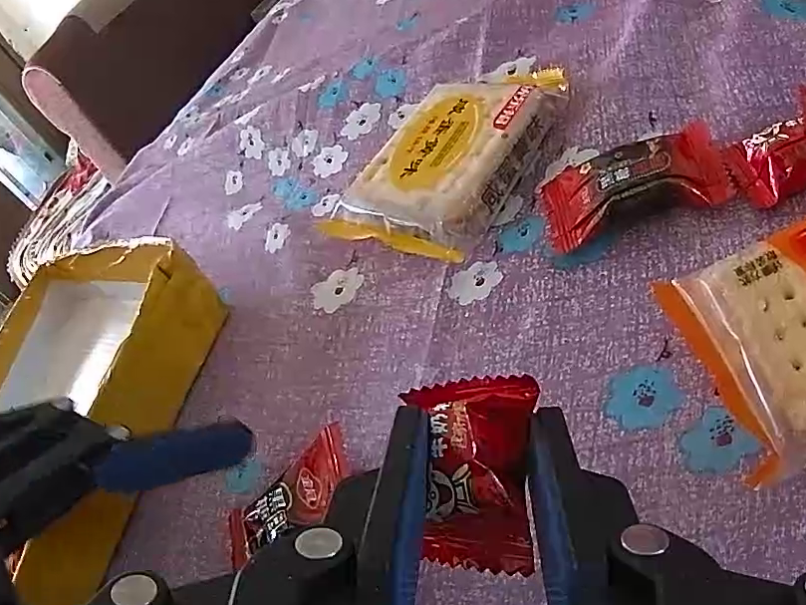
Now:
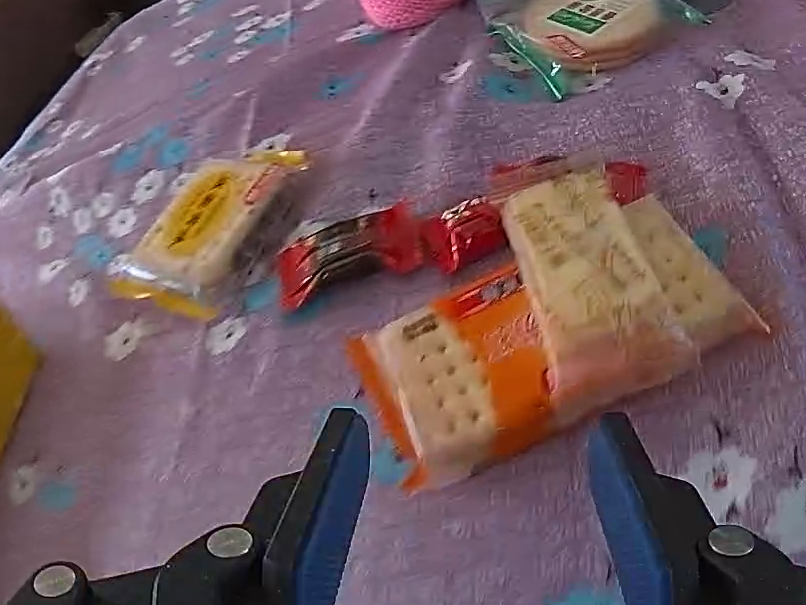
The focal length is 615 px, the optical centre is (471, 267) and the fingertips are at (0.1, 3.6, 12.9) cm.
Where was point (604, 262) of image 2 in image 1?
out of view
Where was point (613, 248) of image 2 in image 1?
out of view
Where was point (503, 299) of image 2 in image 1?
out of view
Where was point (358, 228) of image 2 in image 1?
[648, 152]
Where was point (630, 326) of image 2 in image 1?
out of view
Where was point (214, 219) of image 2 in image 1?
[455, 146]
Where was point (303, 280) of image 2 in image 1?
[581, 214]
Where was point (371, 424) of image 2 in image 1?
[685, 394]
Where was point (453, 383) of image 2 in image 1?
out of view
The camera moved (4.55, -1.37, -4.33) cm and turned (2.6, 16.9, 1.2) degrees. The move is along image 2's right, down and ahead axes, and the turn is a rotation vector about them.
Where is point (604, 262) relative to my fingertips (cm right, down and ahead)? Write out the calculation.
Match in image 1: out of view, so can't triangulate
Depth by eye ≈ 18.8 cm
Right of the camera = (x - centre x) * depth / focal length = (604 - 471) * 18.8 / 615 = 4.1 cm
Down from the camera = (y - centre y) * depth / focal length = (262 - 267) * 18.8 / 615 = -0.2 cm
Offset = (right, down, depth) - fingertips = (4.1, -0.2, 18.8) - (0.1, 3.6, 12.9) = (4.0, -3.8, 5.9) cm
Between the fingers? no
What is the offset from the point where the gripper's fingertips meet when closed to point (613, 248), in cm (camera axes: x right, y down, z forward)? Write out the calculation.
Match in image 1: out of view, so can't triangulate
Depth by eye ≈ 19.1 cm
Right of the camera = (x - centre x) * depth / focal length = (613 - 471) * 19.1 / 615 = 4.4 cm
Down from the camera = (y - centre y) * depth / focal length = (248 - 267) * 19.1 / 615 = -0.6 cm
Offset = (right, down, depth) - fingertips = (4.4, -0.6, 19.1) - (0.1, 3.6, 12.9) = (4.3, -4.2, 6.2) cm
Between the fingers? no
